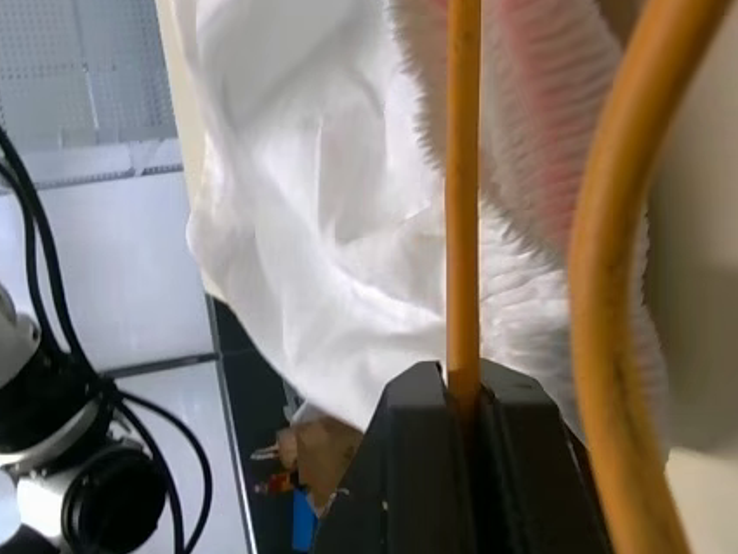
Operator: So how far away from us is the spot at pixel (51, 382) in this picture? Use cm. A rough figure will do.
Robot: It's roughly 36 cm from the lens.
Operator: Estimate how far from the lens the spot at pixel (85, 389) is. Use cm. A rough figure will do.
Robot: It's roughly 37 cm from the lens.
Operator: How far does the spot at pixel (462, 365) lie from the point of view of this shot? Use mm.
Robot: Approximately 78 mm.
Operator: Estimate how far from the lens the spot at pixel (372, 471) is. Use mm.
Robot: Maybe 66 mm.
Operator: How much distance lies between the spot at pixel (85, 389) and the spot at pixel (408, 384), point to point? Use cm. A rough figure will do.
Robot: Best guess: 34 cm.
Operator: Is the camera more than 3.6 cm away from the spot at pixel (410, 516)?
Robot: Yes
